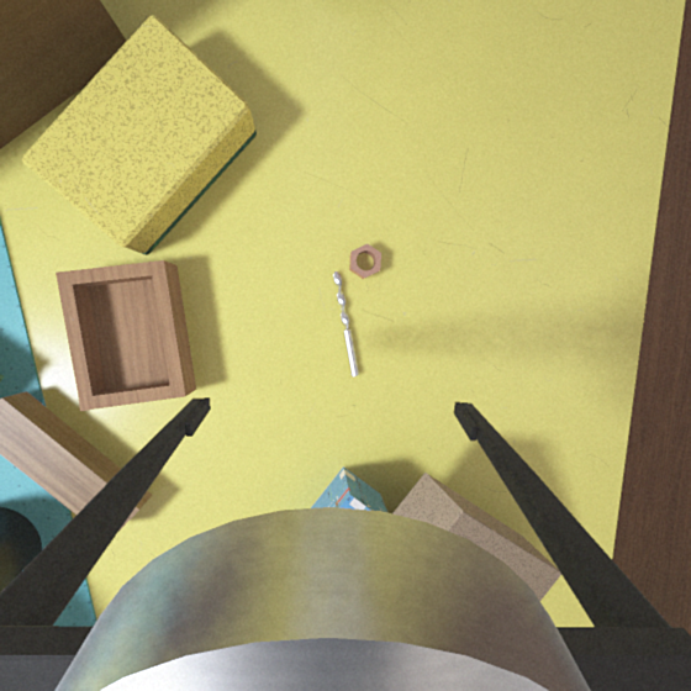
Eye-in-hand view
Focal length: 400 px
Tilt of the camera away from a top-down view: 7 deg
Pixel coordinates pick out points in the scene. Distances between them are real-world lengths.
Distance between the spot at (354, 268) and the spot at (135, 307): 14 centimeters
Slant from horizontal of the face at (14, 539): 87 deg
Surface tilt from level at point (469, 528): 23 deg
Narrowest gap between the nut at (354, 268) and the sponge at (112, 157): 9 centimeters
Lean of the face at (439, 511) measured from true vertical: 23 deg
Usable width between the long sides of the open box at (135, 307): 4 centimeters
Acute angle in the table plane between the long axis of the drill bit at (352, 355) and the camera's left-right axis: 80 deg
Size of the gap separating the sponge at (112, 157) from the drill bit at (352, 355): 9 centimeters
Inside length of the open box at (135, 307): 7 centimeters
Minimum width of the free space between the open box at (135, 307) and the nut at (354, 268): 11 centimeters
